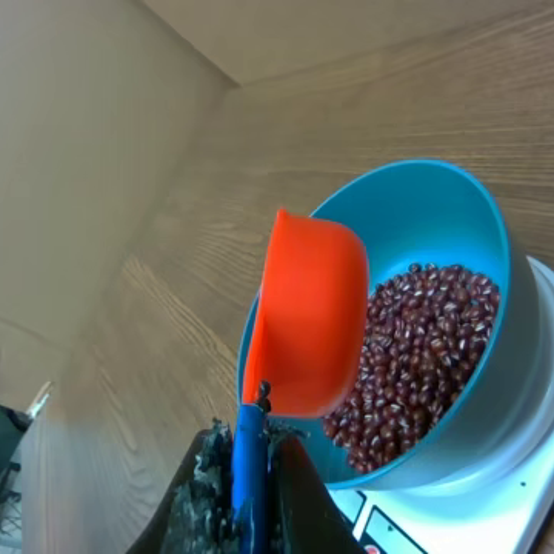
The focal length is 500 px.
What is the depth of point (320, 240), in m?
0.149
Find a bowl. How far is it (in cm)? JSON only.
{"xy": [416, 206], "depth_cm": 27.8}
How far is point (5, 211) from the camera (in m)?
0.890
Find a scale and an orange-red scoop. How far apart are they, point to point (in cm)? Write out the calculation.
Scale: pixel (477, 513), depth ≈ 23.0 cm
Orange-red scoop: pixel (303, 354), depth ≈ 13.7 cm
Difference across the image ≈ 12.5 cm
Depth difference = 23.0 − 13.7 = 9.3 cm
Total distance = √(difference across the image² + depth difference²) = √(12.5² + 9.3²) = 15.6 cm
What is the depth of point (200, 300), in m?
0.634
